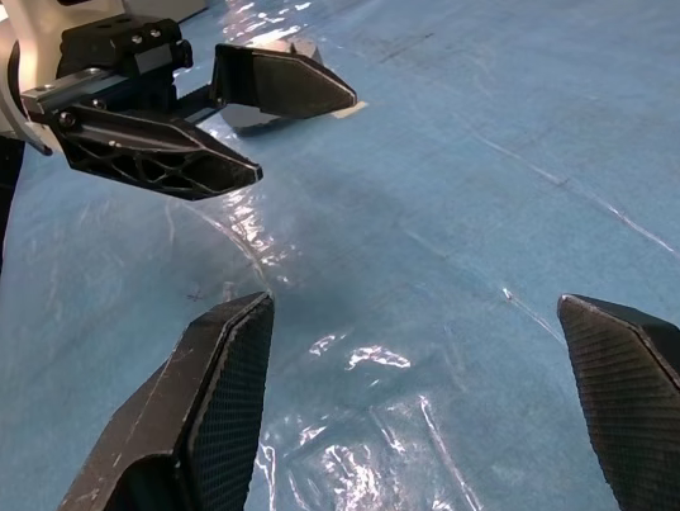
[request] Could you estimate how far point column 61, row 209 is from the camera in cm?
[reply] ~41.6 centimeters
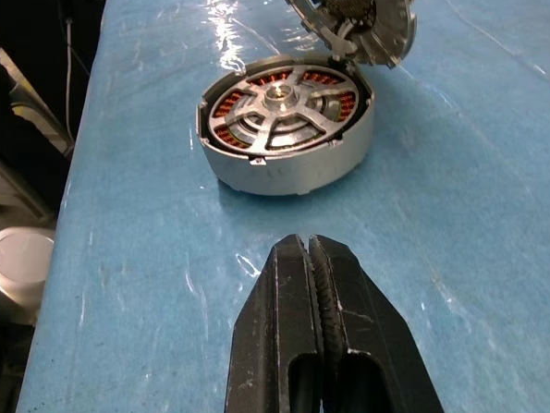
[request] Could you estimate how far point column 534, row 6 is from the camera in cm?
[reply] ~27.7 centimeters
